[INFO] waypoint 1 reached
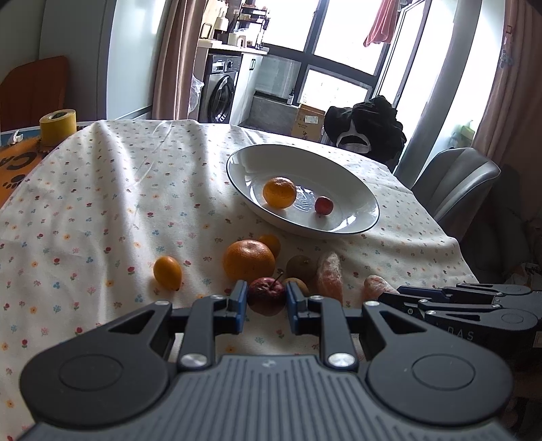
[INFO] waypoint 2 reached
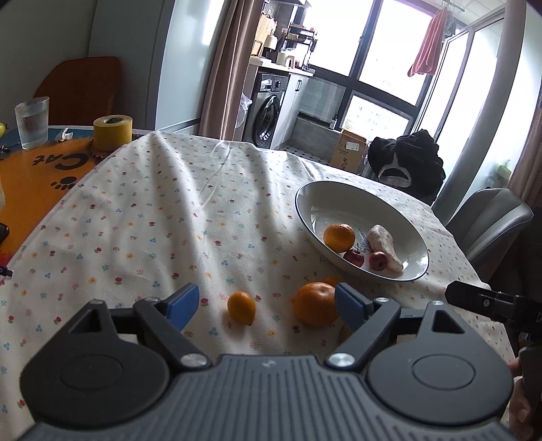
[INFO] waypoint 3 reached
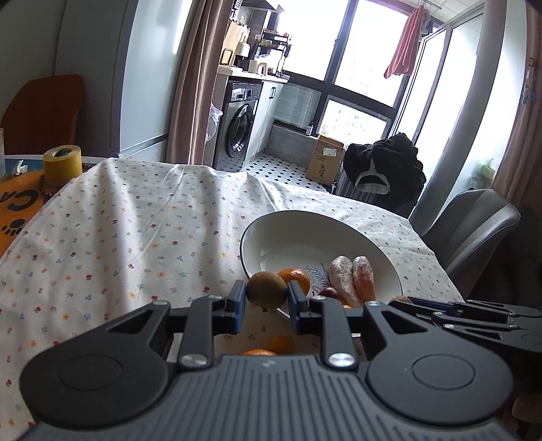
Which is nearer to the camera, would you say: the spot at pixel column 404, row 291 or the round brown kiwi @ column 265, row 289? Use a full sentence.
In the depth comparison of the spot at pixel column 404, row 291 and the round brown kiwi @ column 265, row 289, the closer one is the round brown kiwi @ column 265, row 289.
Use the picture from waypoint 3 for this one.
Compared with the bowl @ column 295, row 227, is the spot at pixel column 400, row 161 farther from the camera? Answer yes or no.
Yes
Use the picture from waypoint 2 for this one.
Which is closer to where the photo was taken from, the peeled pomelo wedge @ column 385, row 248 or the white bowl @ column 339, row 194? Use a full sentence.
Weighing the peeled pomelo wedge @ column 385, row 248 against the white bowl @ column 339, row 194 for camera distance, the nearer is the peeled pomelo wedge.
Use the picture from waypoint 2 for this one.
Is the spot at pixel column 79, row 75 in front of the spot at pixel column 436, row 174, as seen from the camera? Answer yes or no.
Yes
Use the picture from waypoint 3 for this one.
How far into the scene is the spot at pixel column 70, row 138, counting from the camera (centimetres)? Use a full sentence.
The depth of the spot at pixel column 70, row 138 is 66.4 cm.
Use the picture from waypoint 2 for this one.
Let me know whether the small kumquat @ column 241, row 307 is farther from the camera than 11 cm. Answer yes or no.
Yes
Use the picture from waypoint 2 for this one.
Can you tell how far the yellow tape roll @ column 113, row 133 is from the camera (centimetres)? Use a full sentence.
From where the picture was taken, the yellow tape roll @ column 113, row 133 is about 36.9 cm away.
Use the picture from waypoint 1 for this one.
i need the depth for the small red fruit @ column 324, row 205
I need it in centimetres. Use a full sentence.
Seen from the camera, the small red fruit @ column 324, row 205 lies at a depth of 31.4 cm.
